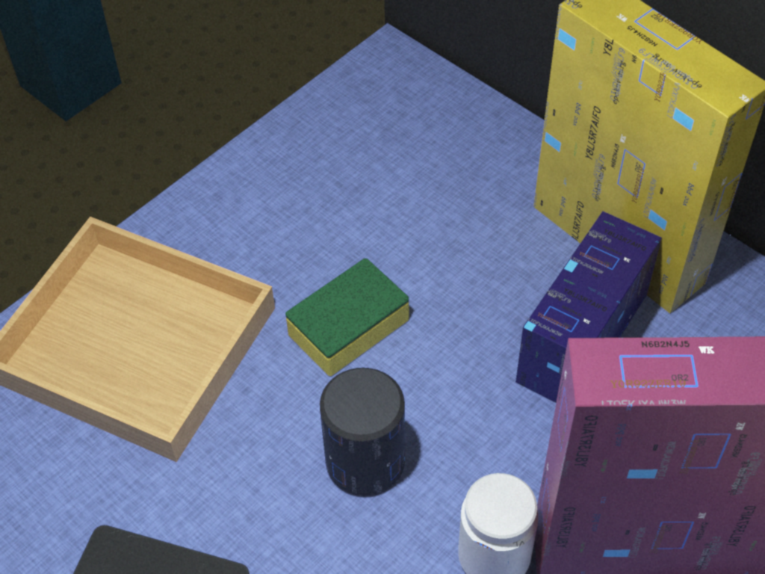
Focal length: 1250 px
How do the surface at (x=139, y=253) and the can at pixel (x=363, y=430) compare, which is closer to the camera? Reply in plain English.
Answer:
The can at pixel (x=363, y=430) is nearer.
Camera-to-box at pixel (x=645, y=135) range? [cm] Reply in plain English.
Answer:
I'd say 113.4 centimeters.
For this image, determine the depth of the jar at pixel (x=497, y=526). [cm] Reply in plain English.
Answer:
The camera is 102.1 centimeters from the jar at pixel (x=497, y=526).
How much more distant than the surface at (x=224, y=360) is the surface at (x=243, y=77)? [cm] Reply in plain English.
Answer:
Something like 147.4 centimeters.
The surface at (x=477, y=397) — depth? [cm] Reply in plain English.
Answer:
Roughly 121.1 centimeters from the viewpoint.
What is the depth value of the surface at (x=612, y=380)? [cm] Reply in plain English.
Answer:
About 86.3 centimeters from the camera.
Give me the depth of the surface at (x=146, y=414). [cm] Reply in plain English.
Answer:
Looks like 120.2 centimeters.
Estimate the distance from the camera to the surface at (x=440, y=63). [cm] Reply in plain English.
Answer:
Depth: 148.4 centimeters.
